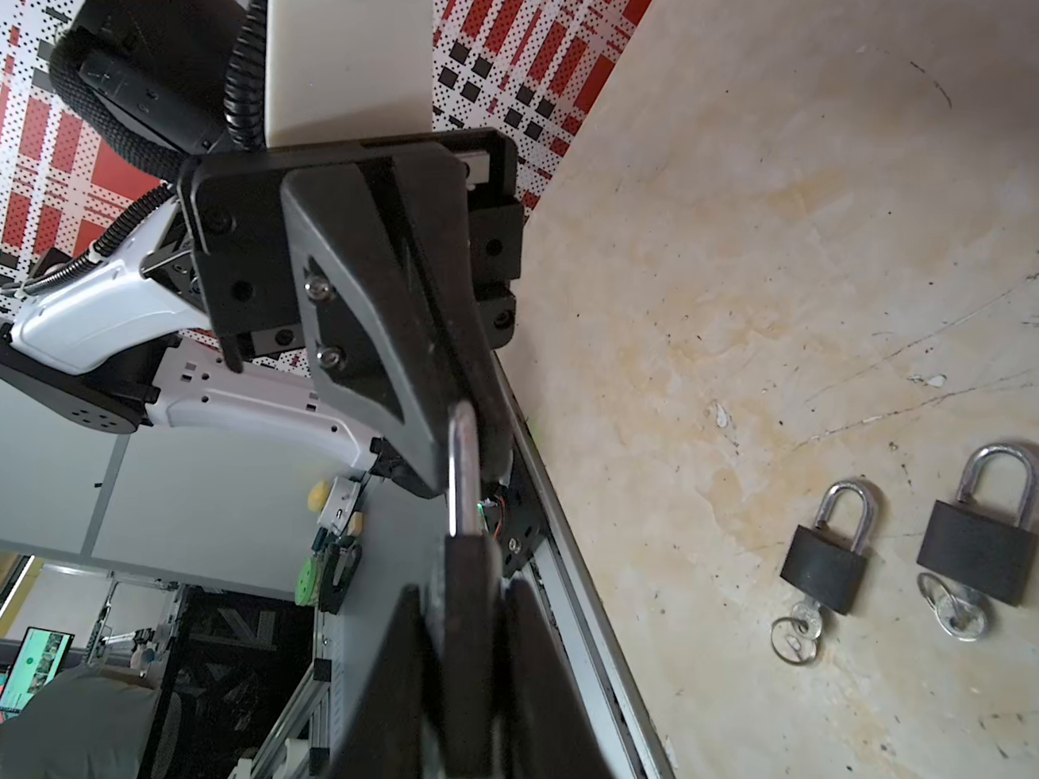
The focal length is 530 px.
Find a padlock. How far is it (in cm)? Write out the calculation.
Location: (978, 549)
Edge pixels: (966, 584), (1013, 443)
Apparent size = sqrt((1013 - 966)^2 + (584 - 443)^2) = 149 px
Actual size ≈ 6.0 cm
Depth = focal length * actual size / apparent size = 530 * 6.0 / 149 = 21.3 cm
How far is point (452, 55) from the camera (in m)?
0.675
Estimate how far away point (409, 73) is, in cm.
14.8
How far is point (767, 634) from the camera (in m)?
0.289
